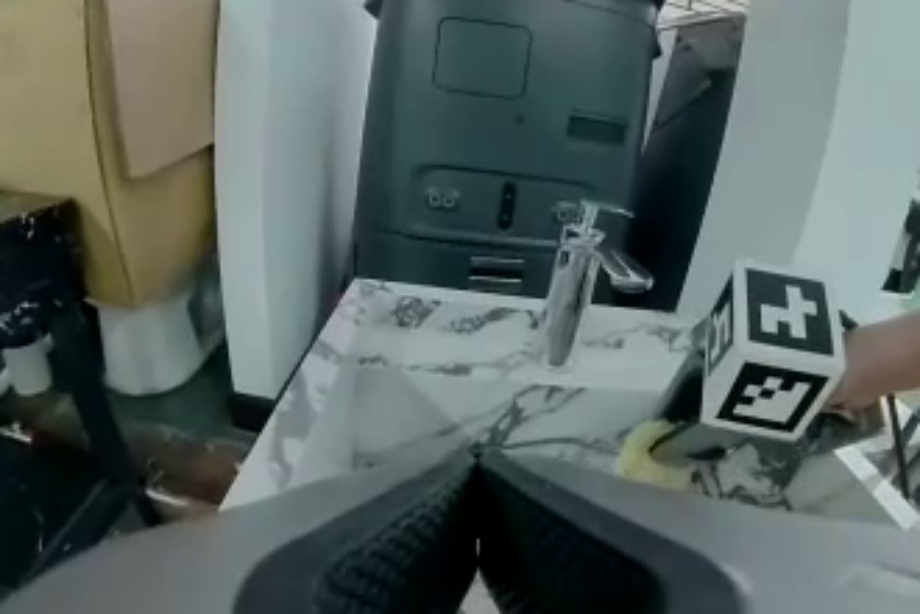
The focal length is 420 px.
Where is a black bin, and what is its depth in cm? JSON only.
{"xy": [503, 104], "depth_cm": 70.4}
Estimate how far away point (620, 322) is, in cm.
48.8
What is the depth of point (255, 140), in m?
0.630
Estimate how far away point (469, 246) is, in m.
0.782
